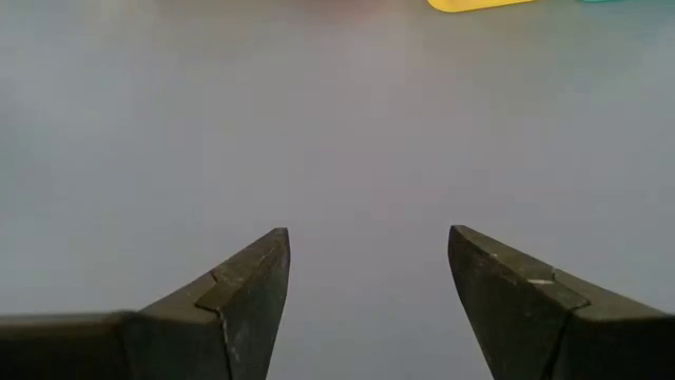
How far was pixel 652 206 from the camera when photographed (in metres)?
0.185

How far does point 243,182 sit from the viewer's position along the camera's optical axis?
0.196 m

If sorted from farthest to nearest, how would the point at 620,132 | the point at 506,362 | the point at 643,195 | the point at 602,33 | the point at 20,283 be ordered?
1. the point at 602,33
2. the point at 620,132
3. the point at 643,195
4. the point at 20,283
5. the point at 506,362

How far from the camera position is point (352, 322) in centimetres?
15.3

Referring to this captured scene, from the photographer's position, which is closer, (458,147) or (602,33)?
(458,147)

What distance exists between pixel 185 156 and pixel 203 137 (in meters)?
0.017

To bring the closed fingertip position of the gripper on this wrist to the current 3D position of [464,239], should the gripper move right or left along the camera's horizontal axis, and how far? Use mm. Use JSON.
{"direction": "right", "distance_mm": 25}

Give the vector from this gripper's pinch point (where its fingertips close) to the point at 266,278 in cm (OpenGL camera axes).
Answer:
(-2.7, -0.3, 2.8)

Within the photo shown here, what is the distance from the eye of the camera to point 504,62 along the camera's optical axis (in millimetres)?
254

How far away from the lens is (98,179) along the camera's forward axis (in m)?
0.198

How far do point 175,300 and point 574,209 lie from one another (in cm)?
20.0

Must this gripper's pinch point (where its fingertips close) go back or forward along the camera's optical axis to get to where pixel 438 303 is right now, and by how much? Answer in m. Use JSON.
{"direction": "forward", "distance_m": 0.049}

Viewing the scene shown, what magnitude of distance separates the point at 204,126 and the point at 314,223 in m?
0.102

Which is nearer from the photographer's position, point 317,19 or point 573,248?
point 573,248

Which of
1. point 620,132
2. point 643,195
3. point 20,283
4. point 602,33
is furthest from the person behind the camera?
point 602,33

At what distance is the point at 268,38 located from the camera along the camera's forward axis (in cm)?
27.3

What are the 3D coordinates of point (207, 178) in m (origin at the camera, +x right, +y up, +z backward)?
(-0.074, 0.005, -0.197)

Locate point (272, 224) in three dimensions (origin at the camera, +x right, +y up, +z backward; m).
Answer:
(-0.033, -0.019, -0.181)

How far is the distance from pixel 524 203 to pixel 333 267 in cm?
11.1

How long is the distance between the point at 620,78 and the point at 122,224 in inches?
13.31

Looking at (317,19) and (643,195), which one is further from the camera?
(317,19)

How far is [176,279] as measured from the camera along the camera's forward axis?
0.539ft

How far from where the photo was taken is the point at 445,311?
0.156 metres

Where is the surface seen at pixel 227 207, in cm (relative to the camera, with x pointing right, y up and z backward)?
(-5.9, -1.1, -18.7)

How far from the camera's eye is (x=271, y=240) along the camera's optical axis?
0.311 ft

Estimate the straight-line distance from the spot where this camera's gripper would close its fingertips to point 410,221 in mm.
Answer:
78

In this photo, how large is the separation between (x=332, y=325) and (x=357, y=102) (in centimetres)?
14.3
